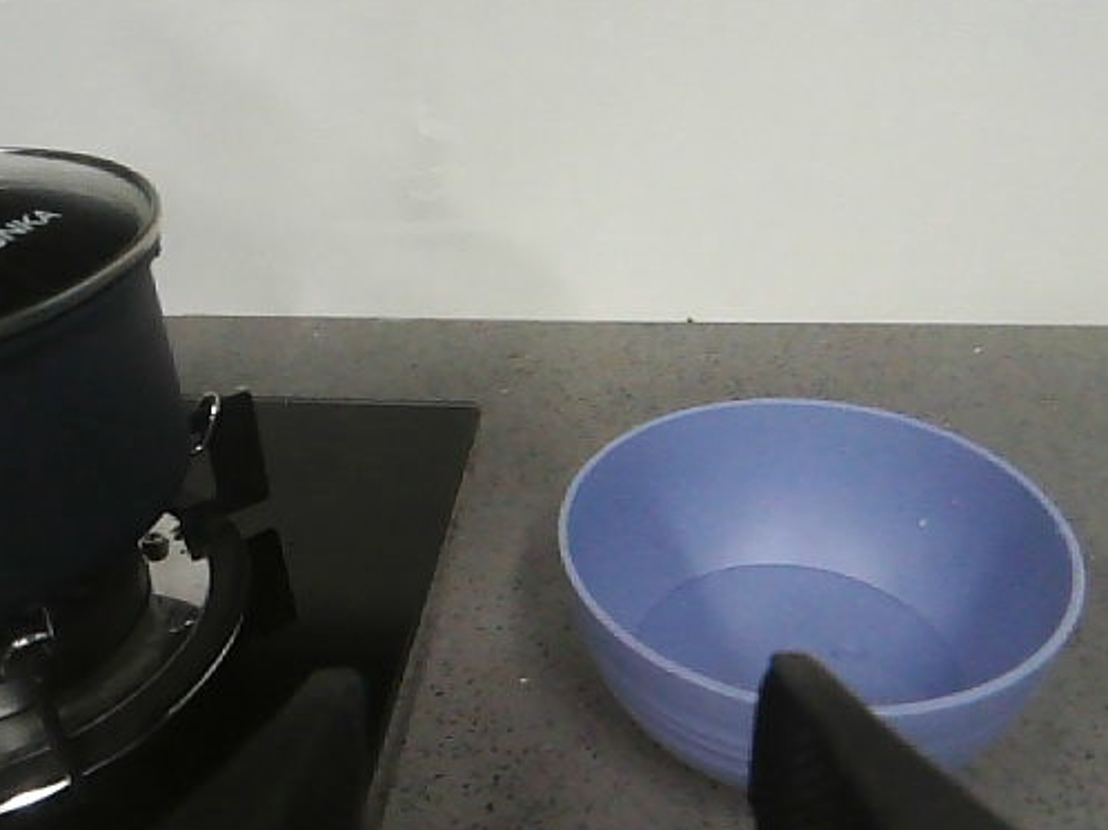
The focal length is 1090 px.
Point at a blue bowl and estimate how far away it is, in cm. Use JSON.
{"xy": [822, 577], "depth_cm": 39.8}
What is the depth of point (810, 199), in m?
0.583
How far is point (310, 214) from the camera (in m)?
0.587
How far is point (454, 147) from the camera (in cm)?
56.7
